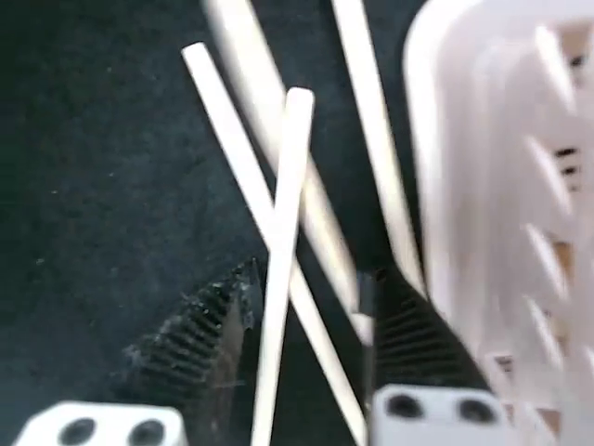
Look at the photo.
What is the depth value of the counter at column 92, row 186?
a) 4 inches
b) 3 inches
a) 4 inches

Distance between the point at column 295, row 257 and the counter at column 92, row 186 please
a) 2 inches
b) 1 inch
a) 2 inches

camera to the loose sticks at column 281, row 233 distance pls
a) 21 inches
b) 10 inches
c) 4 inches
c) 4 inches

